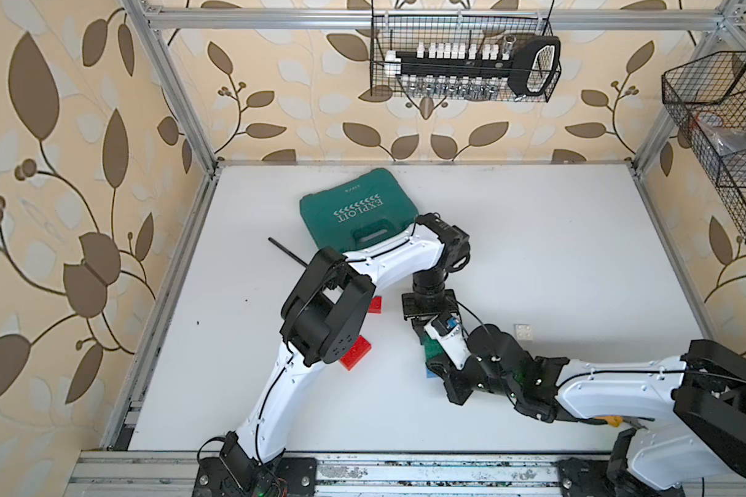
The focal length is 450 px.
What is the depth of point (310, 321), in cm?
58.0
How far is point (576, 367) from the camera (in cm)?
61.9
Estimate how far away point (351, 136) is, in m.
1.198
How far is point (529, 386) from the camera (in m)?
0.655
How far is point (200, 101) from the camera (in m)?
1.117
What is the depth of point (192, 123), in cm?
114.2
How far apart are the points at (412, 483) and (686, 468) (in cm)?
41.9
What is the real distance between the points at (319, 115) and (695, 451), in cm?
96.9
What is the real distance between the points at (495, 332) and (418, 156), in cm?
67.0
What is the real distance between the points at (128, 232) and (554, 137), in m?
1.030
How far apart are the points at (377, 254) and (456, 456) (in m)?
0.415
